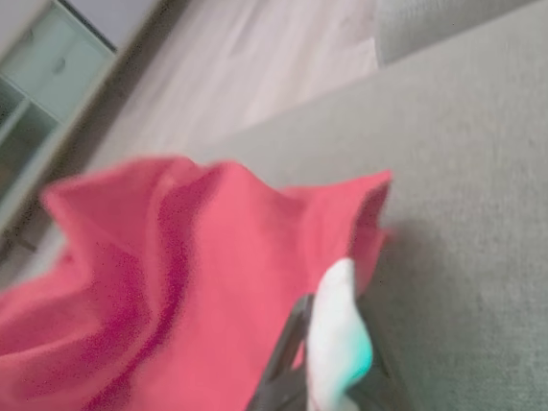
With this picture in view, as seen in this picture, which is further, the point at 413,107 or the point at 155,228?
the point at 413,107

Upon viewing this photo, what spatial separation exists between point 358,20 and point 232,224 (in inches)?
48.71

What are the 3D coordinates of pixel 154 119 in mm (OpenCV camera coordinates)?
(-459, -327, 1963)

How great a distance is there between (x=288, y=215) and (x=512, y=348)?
9.0 cm

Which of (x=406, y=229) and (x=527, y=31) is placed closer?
(x=406, y=229)

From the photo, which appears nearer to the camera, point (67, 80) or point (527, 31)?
point (527, 31)

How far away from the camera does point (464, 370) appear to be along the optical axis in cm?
14.7

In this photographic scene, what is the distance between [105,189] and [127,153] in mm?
1788

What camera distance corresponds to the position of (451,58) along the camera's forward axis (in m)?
0.270

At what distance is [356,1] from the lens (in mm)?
1381

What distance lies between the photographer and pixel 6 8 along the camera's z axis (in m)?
2.320

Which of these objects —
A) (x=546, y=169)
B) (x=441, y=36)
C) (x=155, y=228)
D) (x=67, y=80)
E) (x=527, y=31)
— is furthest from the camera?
(x=67, y=80)

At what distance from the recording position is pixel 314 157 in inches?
11.73

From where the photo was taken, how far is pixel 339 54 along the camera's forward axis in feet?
4.123

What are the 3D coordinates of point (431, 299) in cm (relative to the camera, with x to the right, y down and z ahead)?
(6.0, 3.5, 17.2)

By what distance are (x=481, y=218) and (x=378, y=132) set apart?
0.102m

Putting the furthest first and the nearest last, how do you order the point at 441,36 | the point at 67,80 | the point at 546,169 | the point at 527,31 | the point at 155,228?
the point at 67,80, the point at 441,36, the point at 527,31, the point at 155,228, the point at 546,169

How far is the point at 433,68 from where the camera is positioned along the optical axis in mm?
275

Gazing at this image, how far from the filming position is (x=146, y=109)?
6.890 ft

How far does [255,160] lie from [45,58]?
2.077 meters

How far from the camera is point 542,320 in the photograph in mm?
140

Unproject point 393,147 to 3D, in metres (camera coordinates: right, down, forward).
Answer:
(0.062, -0.030, 0.248)

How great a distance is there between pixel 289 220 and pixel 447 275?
0.211 ft
